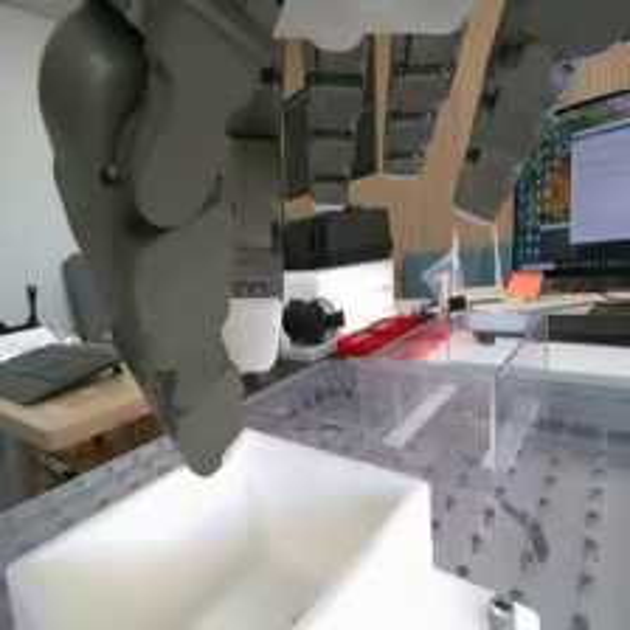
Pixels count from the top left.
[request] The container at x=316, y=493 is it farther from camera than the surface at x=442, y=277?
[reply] nope
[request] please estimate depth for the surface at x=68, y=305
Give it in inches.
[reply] 97.8 in
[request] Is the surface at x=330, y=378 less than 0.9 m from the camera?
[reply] yep
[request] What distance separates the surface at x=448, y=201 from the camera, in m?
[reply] 2.923 m
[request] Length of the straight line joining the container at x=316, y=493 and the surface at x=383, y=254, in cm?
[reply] 127.1 cm
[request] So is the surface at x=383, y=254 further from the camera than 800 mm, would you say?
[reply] yep
